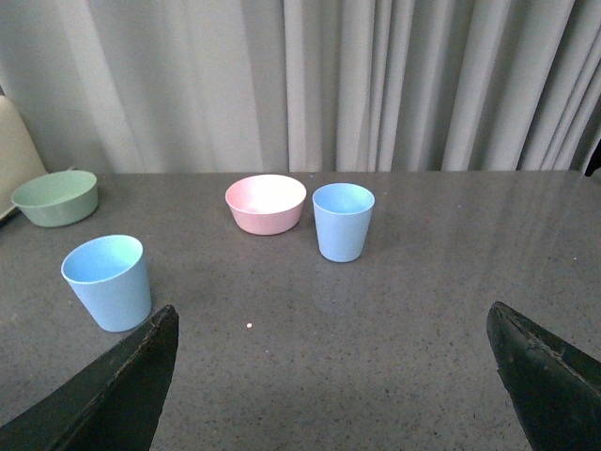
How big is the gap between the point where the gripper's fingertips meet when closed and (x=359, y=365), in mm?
285

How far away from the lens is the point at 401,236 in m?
0.54

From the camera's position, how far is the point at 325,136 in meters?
0.70

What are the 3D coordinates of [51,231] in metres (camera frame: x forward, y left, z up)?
(0.560, 0.377, -0.002)

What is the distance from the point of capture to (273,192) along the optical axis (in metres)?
0.60

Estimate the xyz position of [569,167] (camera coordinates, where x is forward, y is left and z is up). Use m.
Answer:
(0.722, -0.524, 0.121)

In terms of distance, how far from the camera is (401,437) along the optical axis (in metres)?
0.30

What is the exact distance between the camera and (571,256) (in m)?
0.50

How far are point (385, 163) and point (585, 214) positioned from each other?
0.33 m

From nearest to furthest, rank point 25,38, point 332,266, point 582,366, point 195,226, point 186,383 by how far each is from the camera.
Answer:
1. point 582,366
2. point 186,383
3. point 332,266
4. point 195,226
5. point 25,38

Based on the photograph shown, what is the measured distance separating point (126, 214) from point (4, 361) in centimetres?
28.0

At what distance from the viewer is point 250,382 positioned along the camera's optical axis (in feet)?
1.13

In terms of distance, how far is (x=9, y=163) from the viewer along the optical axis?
60.7 centimetres

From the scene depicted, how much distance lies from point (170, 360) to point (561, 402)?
0.288ft

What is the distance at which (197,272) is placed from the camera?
479 mm

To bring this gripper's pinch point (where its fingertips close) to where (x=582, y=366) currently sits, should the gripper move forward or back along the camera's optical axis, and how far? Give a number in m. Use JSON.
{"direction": "back", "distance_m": 0.028}

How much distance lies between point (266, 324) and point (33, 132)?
2.043 feet

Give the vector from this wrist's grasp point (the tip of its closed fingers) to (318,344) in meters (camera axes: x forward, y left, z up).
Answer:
(0.280, -0.011, -0.094)

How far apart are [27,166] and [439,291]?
2.288 ft

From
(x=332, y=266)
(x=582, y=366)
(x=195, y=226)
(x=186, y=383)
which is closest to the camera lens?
(x=582, y=366)

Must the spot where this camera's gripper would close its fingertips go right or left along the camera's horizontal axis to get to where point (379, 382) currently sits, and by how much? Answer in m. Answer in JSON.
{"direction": "right", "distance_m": 0.065}

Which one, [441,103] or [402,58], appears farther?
[441,103]

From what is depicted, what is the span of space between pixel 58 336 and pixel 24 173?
15.39 inches

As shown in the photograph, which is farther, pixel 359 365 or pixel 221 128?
pixel 221 128

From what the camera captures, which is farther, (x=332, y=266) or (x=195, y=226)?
(x=195, y=226)

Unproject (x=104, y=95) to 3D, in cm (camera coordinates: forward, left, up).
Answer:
(65.2, 34.5, 23.7)

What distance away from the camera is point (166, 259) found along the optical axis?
0.50 metres
